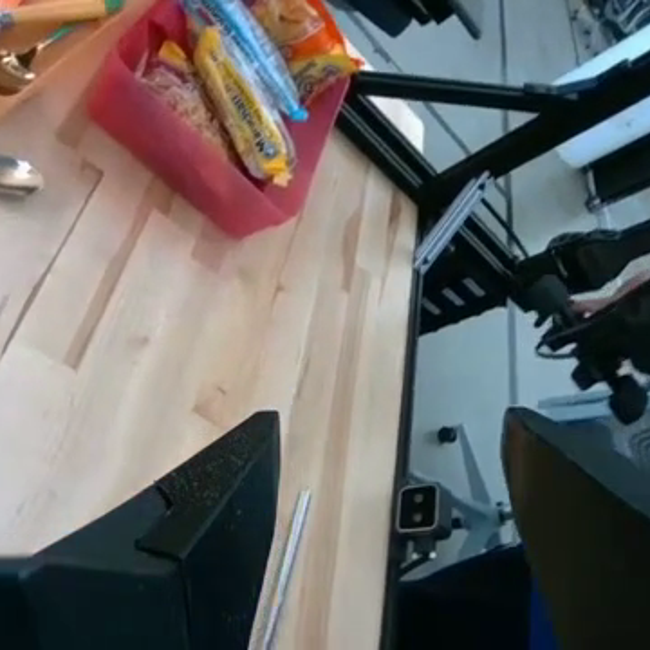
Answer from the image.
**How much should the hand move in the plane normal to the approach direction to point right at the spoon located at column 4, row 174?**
In the plane at right angles to the fingers, the tool must move to align with the spoon located at column 4, row 174 by 232 mm to the left and 22 mm up.

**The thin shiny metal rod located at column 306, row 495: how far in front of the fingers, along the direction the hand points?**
The axial distance from the jaws to the thin shiny metal rod located at column 306, row 495 is 314 mm.

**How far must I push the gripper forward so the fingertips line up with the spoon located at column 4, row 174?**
Only counting the approach direction, the spoon located at column 4, row 174 is forward of the fingertip plane by 296 mm.

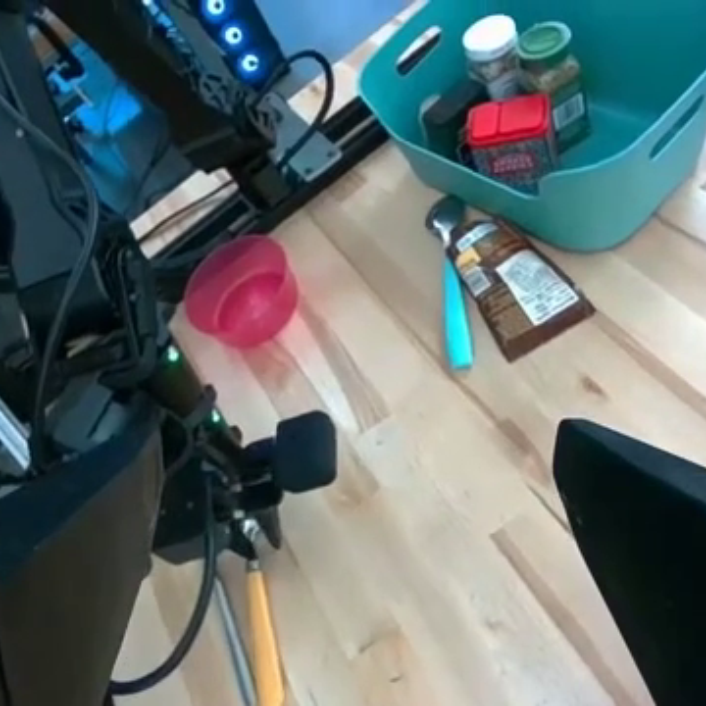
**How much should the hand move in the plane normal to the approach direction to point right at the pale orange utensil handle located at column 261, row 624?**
In the plane at right angles to the fingers, the tool must move to align with the pale orange utensil handle located at column 261, row 624 by 50 mm to the left and 311 mm down.

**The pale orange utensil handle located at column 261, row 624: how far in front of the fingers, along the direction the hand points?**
The axial distance from the jaws to the pale orange utensil handle located at column 261, row 624 is 284 mm.

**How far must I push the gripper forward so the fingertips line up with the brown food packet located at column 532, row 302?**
Only counting the approach direction, the brown food packet located at column 532, row 302 is forward of the fingertip plane by 406 mm.

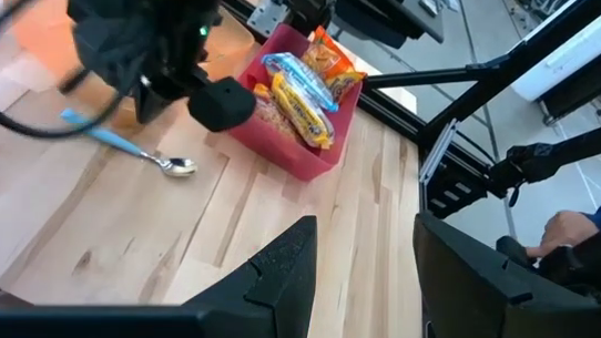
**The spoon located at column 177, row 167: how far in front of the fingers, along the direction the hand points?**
The axial distance from the jaws to the spoon located at column 177, row 167 is 325 mm.

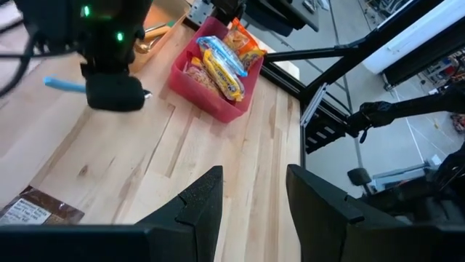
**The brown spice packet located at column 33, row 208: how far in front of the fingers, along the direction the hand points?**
The axial distance from the jaws to the brown spice packet located at column 33, row 208 is 150 mm.

